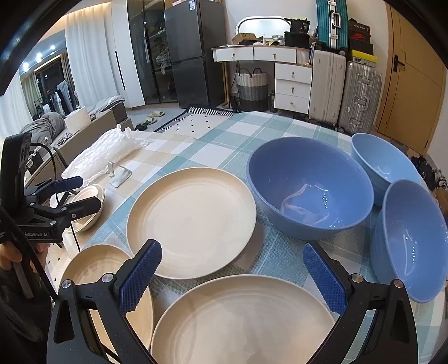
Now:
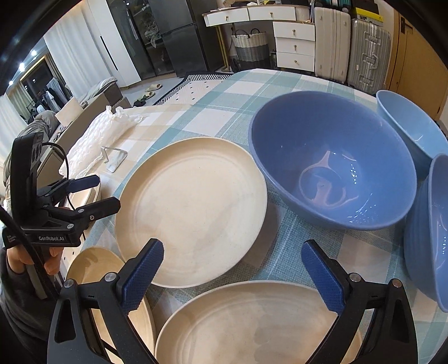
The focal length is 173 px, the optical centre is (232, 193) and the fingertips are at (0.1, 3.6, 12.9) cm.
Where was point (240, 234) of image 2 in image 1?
[233, 243]
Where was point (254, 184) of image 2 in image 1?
[247, 208]
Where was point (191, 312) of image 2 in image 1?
[192, 299]
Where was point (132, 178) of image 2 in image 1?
[142, 195]
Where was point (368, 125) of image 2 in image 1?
[341, 164]
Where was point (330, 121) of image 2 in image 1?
[309, 161]
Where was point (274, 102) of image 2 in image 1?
[268, 144]
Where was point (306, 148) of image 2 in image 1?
[290, 180]
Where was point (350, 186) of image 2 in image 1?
[322, 209]
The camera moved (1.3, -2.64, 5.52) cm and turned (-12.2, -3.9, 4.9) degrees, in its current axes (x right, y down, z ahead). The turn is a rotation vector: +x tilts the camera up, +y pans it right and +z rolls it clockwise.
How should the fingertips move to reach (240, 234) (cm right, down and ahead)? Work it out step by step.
In image 1: (233, 243)
Lens distortion: small
With the camera's turn undone = (233, 243) rotated by (12.2, 3.9, -4.9) degrees = (247, 204)
Parallax in y = 204 − 234 = -30 px
Pixels from centre = 204 − 193 = 11 px
Depth = (focal length × move down − pixels from centre × move ahead) ÷ parallax = (173 × (-2.64) − 11 × 5.52) ÷ (-30) = (-456.72 − 60.72) ÷ (-30) = -517.44 ÷ (-30) = 17.2 cm
Right of the camera ≈ 0.8 cm
Down from the camera ≈ 4.3 cm
From the fingertips = (right, down, depth) − fingertips = (0.8, 4.3, 17.2) − (0.1, 3.6, 12.9) = (0.7, 0.7, 4.3) cm
Between the fingers? no
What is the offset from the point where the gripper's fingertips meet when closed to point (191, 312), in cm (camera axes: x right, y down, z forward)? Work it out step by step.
In image 1: (192, 299)
Lens distortion: too large to triangulate
Depth ≈ 13.5 cm
Right of the camera ≈ -3.9 cm
Down from the camera ≈ 11.6 cm
From the fingertips = (right, down, depth) − fingertips = (-3.9, 11.6, 13.5) − (0.1, 3.6, 12.9) = (-4.0, 8.0, 0.6) cm
Between the fingers? no
